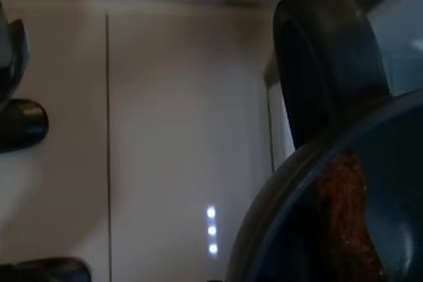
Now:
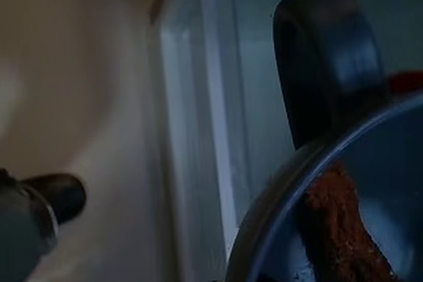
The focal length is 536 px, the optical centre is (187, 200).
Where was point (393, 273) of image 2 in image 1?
moved
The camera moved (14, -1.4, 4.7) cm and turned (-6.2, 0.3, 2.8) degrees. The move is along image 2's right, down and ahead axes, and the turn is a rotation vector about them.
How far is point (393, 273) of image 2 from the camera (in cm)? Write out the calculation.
Match in image 1: it moved, so can't triangulate
Estimated depth ≈ 13.3 cm
